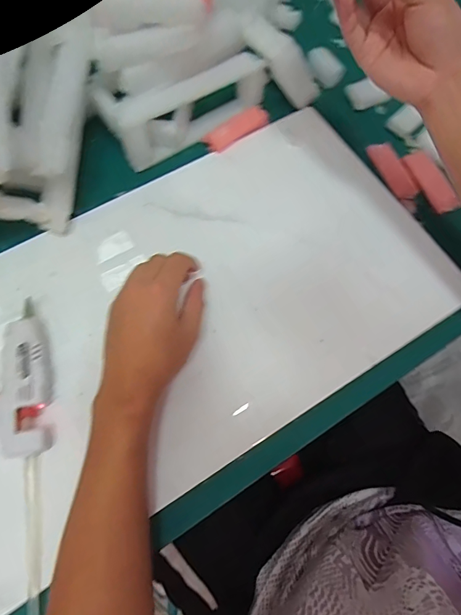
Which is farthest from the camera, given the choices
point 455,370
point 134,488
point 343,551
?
point 455,370

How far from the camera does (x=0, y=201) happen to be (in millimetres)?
379

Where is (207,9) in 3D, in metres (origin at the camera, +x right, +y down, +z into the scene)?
(-0.021, -0.274, 0.377)

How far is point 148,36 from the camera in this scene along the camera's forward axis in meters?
0.399

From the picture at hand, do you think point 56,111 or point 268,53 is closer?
point 56,111

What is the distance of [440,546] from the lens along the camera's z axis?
342 mm

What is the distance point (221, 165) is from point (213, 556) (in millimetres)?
445

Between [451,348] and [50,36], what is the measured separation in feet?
3.744

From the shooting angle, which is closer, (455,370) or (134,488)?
(134,488)

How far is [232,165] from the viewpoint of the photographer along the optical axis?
47.4cm

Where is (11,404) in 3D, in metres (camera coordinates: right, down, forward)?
(-0.190, 0.084, 0.356)

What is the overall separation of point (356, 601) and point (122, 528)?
0.192m

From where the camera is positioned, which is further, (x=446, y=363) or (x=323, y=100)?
(x=446, y=363)

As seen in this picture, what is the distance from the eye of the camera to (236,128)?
0.490 metres

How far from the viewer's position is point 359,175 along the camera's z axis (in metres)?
0.469

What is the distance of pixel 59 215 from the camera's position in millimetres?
419

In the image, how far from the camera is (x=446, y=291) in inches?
16.51

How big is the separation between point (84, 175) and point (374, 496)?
0.489 m

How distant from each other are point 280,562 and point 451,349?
910 millimetres

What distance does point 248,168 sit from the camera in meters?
0.475

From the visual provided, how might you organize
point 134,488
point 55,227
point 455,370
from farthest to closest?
point 455,370
point 55,227
point 134,488

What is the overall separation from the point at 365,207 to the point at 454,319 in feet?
0.496

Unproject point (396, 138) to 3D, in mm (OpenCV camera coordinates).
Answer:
(204, -207, 503)
